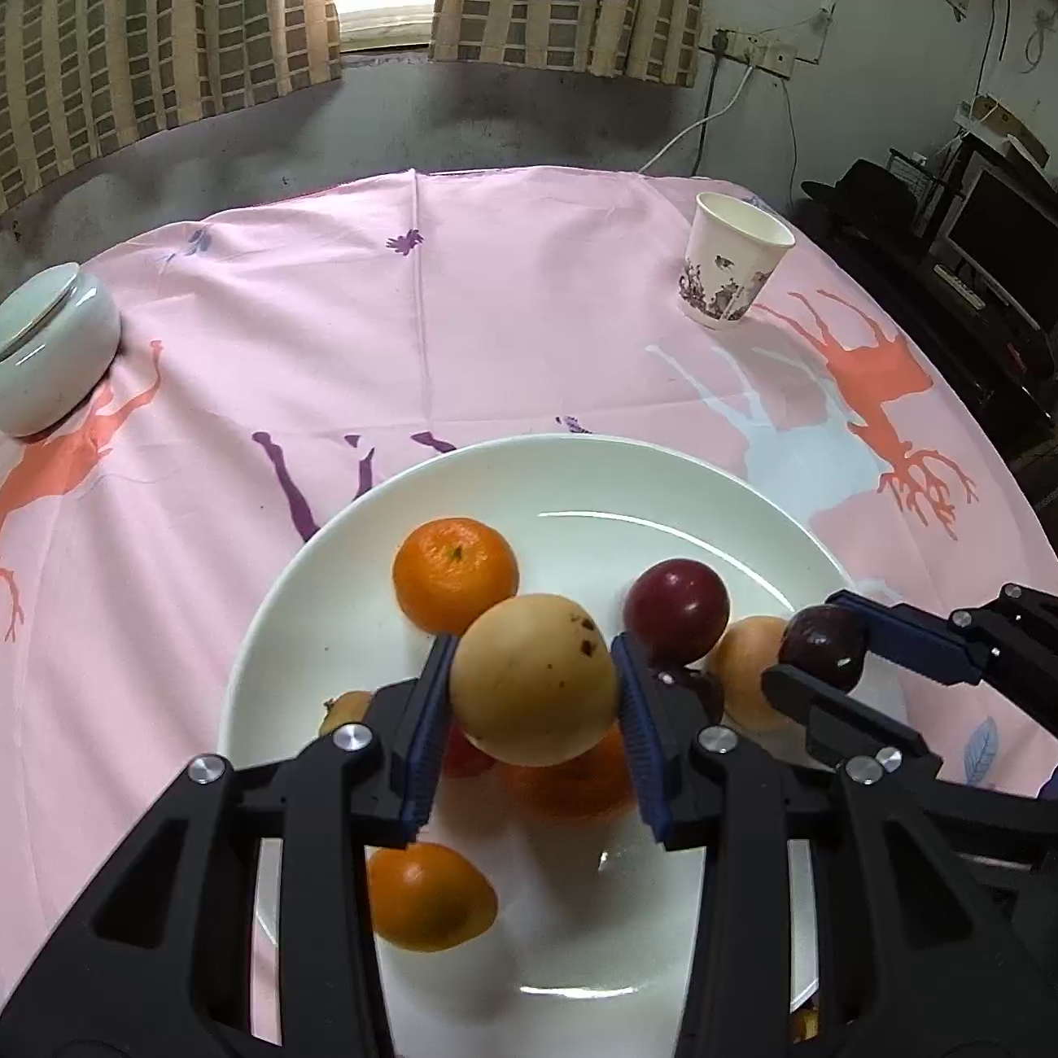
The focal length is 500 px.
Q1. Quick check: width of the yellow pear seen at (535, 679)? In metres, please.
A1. 0.035 metres or so.

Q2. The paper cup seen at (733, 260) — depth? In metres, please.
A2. It's roughly 0.270 metres from the lens.

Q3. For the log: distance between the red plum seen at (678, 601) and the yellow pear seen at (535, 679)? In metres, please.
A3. Around 0.090 metres, point to point.

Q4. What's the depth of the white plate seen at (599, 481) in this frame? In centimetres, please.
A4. Its depth is about 21.0 centimetres.

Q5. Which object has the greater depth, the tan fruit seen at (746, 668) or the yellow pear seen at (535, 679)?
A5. I'd go with the tan fruit.

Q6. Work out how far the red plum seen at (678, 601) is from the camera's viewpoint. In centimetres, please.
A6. I'd estimate 16.6 centimetres.

